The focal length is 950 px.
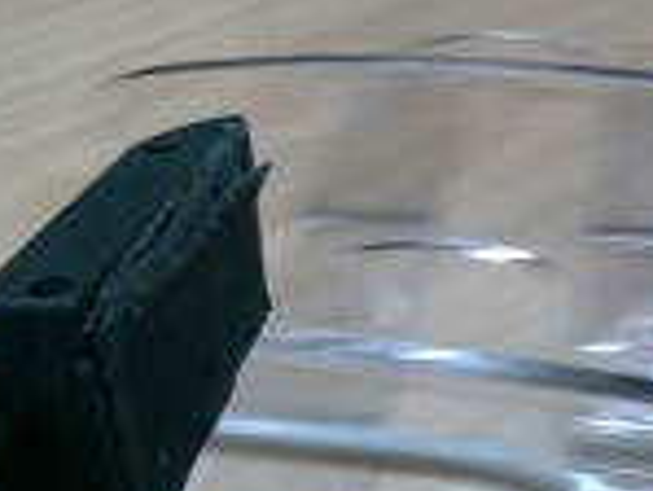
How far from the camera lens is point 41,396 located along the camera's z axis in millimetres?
79

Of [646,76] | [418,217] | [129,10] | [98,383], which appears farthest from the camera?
[129,10]

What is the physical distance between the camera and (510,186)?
32.4 centimetres

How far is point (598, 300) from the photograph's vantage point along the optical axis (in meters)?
0.283

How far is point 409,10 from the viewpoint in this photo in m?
0.410

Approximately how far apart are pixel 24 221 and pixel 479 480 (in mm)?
195

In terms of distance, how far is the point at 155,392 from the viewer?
0.275 feet

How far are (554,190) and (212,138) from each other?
0.235 metres

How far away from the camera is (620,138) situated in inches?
12.99

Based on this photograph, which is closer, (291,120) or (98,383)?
(98,383)

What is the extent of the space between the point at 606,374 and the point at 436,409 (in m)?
0.050

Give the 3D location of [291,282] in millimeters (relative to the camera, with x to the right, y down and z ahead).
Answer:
(-10, 12, 316)

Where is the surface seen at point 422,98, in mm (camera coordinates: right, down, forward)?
(38, -57, 368)

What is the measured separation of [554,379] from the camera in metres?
0.268

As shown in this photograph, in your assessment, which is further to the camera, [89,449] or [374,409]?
[374,409]

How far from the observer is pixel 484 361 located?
278 millimetres

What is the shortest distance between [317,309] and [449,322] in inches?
1.67

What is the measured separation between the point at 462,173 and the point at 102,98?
0.158 meters

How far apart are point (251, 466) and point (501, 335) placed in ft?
0.261

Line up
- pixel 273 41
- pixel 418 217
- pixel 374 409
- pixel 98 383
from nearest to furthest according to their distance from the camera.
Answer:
pixel 98 383 < pixel 374 409 < pixel 418 217 < pixel 273 41

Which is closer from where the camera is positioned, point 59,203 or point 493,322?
point 493,322

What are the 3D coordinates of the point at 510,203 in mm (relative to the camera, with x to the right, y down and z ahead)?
(63, -14, 318)

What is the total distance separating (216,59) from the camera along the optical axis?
41.3 cm
